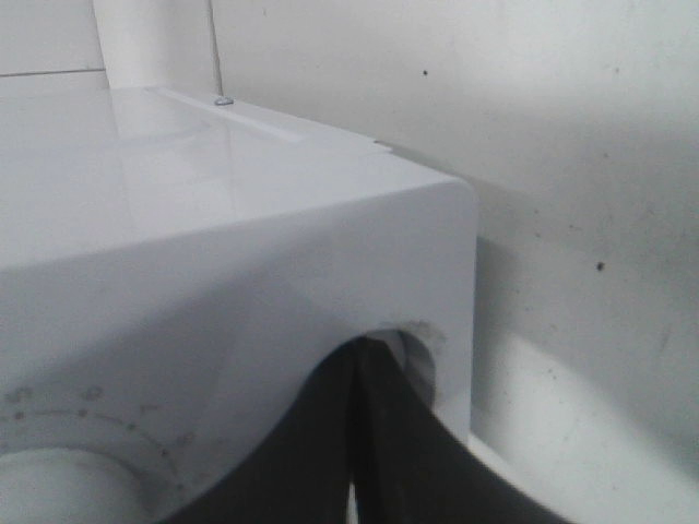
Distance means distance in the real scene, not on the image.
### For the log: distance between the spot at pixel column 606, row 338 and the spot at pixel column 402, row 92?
3.6 inches.

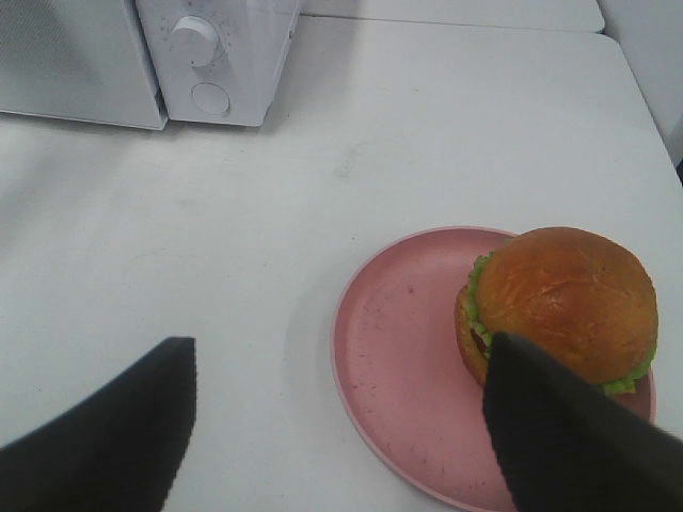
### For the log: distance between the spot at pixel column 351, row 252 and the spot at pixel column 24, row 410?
10.3 inches.

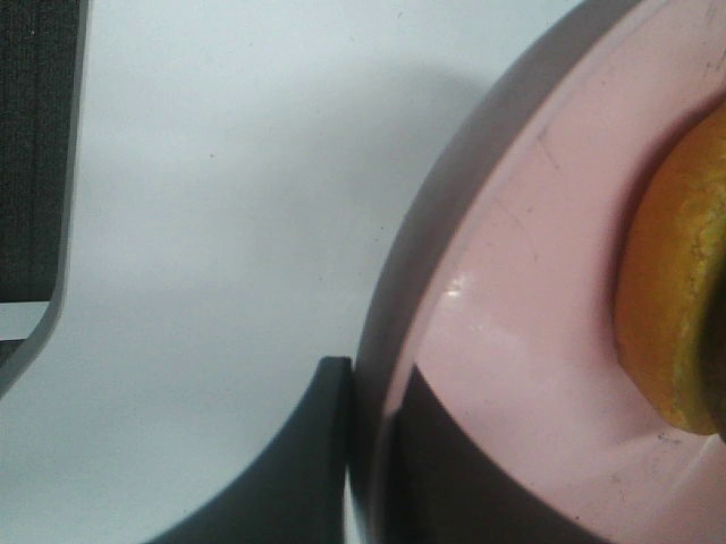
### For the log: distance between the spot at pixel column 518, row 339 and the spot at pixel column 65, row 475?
7.8 inches.

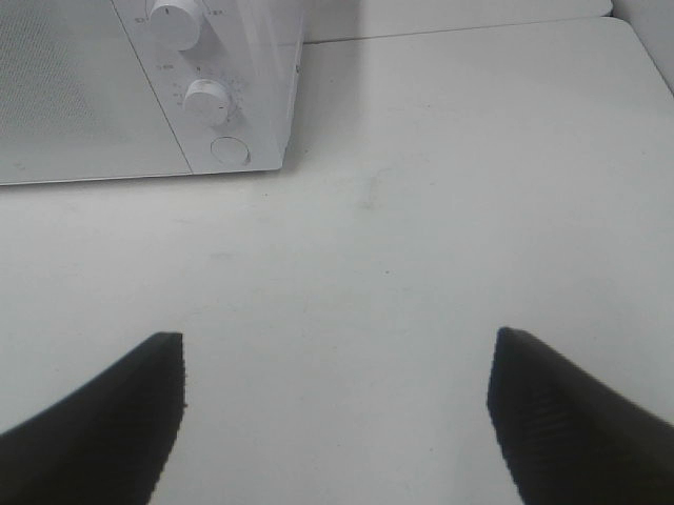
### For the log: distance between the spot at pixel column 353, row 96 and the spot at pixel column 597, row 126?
10.3 inches.

